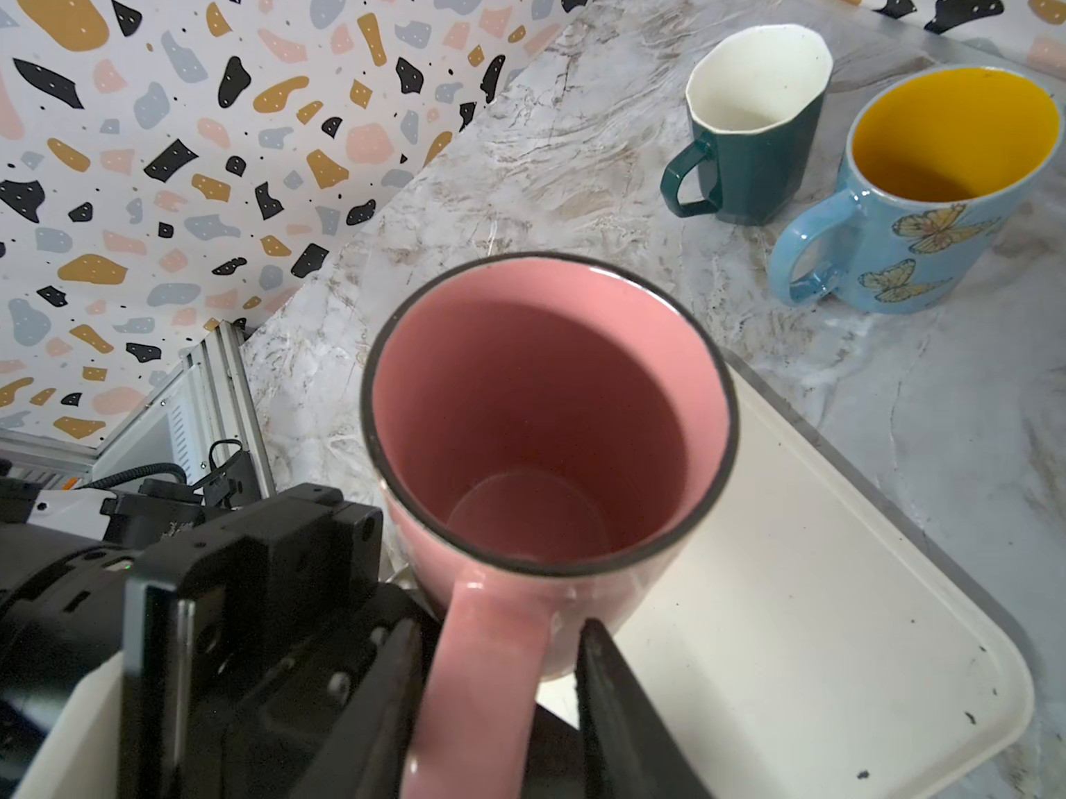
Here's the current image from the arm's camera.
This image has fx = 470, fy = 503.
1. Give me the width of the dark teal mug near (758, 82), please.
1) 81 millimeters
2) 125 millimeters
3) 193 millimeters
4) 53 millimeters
1
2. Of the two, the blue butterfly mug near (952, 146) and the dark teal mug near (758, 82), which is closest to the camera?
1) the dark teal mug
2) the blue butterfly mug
2
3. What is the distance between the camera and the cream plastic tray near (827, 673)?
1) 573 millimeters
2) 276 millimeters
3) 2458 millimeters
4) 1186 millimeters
2
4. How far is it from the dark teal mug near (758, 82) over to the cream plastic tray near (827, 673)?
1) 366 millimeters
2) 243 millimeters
1
